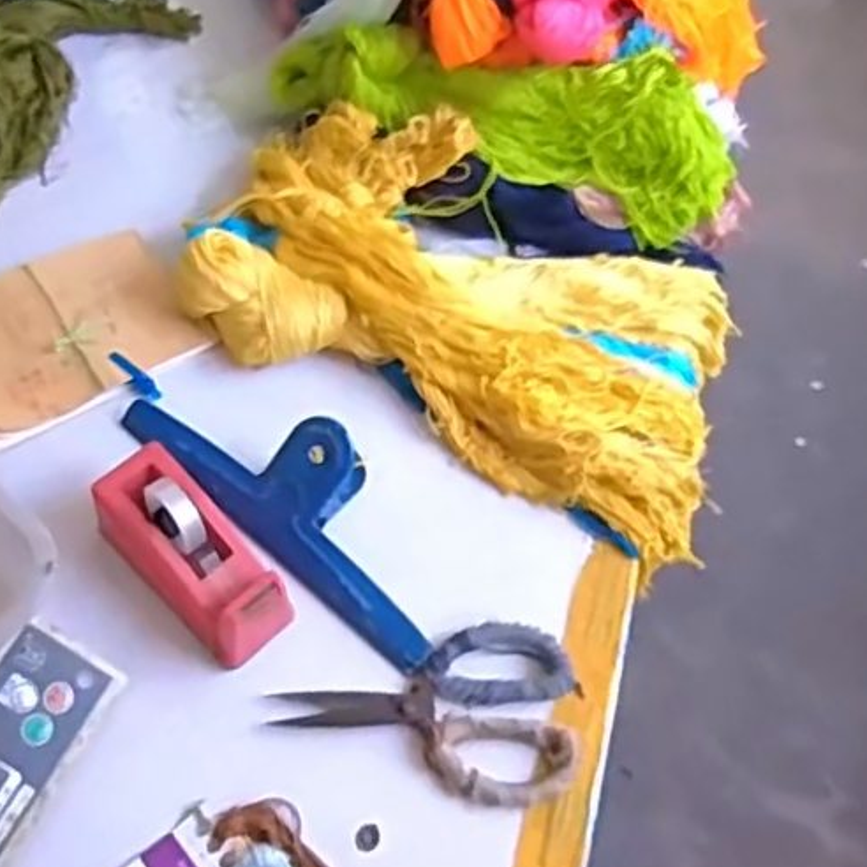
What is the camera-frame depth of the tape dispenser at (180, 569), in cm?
69.1
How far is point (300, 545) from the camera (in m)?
0.71
